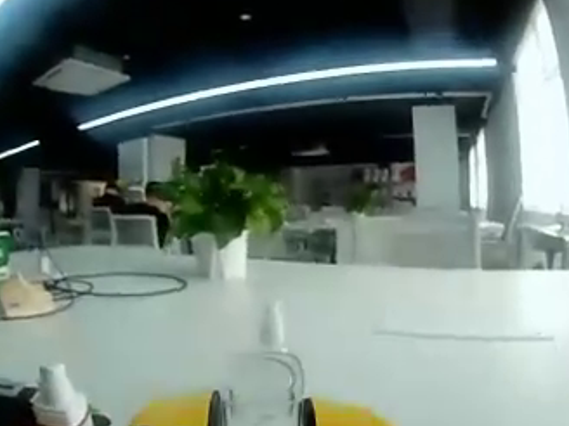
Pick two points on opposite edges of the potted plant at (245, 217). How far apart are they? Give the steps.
True span ≈ 29.8 cm
Opposite edges: (174, 226), (285, 213)
Apparent span = √((285 - 174)² + (226 - 213)²) = 112 px
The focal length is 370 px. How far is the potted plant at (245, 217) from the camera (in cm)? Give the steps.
Distance = focal length · true span / apparent span = 370 · 29.8 / 112 = 98.4 cm
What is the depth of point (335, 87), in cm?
447.1
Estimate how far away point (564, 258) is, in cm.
129.3
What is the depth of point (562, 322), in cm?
47.1
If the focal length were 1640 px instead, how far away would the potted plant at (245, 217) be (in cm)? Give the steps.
Distance = focal length · true span / apparent span = 1640 · 29.8 / 112 = 436.4 cm
